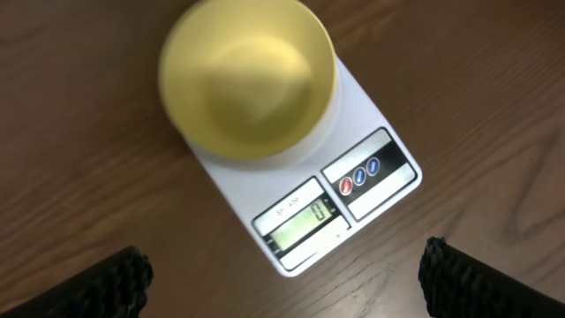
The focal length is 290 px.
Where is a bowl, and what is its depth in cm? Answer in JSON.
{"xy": [247, 75], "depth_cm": 23.3}
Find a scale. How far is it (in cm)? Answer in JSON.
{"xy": [357, 115], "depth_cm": 25.0}
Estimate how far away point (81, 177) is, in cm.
27.3
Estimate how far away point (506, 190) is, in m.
0.261
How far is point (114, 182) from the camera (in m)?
0.272
